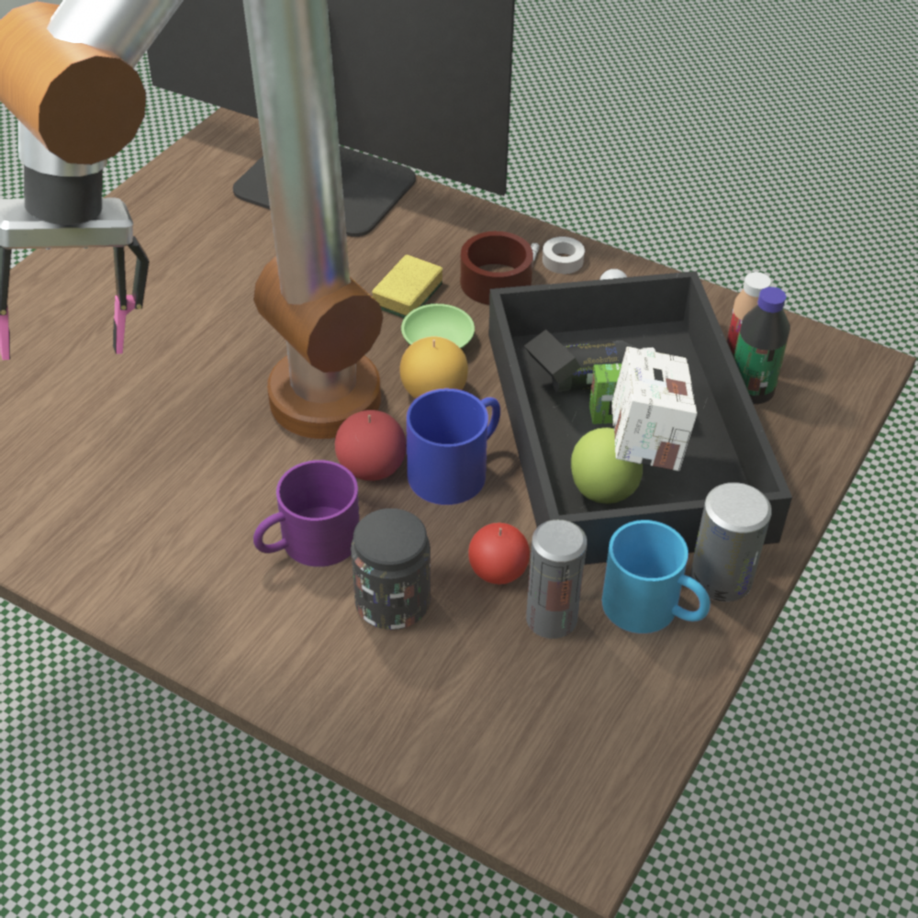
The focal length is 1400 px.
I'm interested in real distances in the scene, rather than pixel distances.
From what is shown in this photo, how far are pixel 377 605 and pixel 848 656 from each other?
1.26 meters

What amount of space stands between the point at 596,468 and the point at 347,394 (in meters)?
0.32

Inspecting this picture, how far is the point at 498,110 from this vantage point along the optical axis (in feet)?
5.72

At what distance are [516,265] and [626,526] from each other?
53.4 cm

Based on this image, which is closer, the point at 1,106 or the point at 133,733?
the point at 133,733

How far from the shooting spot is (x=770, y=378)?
166.0 centimetres

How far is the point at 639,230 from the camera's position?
3.23 metres

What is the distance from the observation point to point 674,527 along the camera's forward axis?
1490 mm

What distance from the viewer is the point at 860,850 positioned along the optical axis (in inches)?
85.33

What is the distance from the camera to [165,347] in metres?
1.74

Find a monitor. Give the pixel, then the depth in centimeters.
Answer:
(386, 88), 180.4 centimeters

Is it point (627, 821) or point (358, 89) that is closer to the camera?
point (627, 821)

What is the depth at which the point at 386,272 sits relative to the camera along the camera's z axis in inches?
72.80

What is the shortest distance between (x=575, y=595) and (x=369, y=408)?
0.38m

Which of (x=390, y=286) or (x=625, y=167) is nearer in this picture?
(x=390, y=286)

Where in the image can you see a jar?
[391,568]

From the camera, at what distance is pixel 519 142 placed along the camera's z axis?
3.46 metres

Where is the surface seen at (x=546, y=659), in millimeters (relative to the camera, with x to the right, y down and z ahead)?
(89, 204, 1429)

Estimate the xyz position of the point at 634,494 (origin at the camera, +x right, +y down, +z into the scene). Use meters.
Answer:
(0.198, 0.040, 1.581)
